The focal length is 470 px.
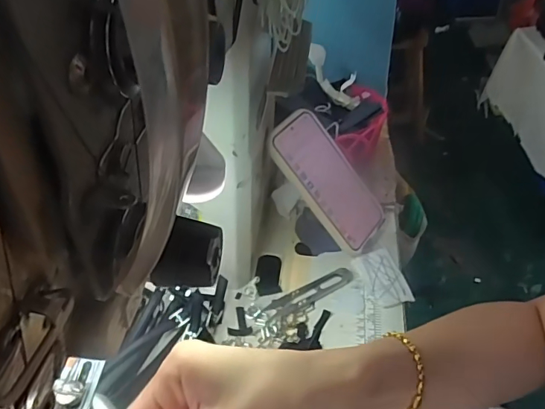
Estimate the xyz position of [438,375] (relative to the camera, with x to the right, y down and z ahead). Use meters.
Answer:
(0.098, 0.101, 0.264)

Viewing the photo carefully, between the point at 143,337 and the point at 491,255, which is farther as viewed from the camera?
the point at 491,255

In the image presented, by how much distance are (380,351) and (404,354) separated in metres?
0.017

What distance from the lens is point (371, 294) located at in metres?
0.486

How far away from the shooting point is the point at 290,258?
1.812ft

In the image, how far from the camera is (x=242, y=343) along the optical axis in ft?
1.509

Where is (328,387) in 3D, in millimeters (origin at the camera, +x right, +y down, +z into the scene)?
(27, 86, 215)

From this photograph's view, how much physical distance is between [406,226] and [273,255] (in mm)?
223

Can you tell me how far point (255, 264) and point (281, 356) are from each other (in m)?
0.312

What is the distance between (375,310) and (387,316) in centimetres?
1.4

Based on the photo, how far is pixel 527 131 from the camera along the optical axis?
1.584 meters

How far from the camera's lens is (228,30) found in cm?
26.5

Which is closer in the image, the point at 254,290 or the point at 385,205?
the point at 254,290

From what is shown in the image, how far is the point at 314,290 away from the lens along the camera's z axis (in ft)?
1.633

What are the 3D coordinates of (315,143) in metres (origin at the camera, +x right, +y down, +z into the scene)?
(0.049, -0.067, 0.520)

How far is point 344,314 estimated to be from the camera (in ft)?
1.561

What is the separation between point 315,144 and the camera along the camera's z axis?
1.704ft

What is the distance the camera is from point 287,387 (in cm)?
20.9

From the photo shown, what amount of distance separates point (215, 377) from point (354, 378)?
0.067 meters

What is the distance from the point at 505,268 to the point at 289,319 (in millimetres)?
1216

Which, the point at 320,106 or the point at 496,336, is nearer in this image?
the point at 496,336

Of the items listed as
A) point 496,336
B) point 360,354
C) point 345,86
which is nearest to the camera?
point 360,354

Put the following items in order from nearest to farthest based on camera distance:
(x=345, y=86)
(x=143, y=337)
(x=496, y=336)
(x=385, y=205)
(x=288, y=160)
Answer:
(x=496, y=336) → (x=143, y=337) → (x=288, y=160) → (x=385, y=205) → (x=345, y=86)
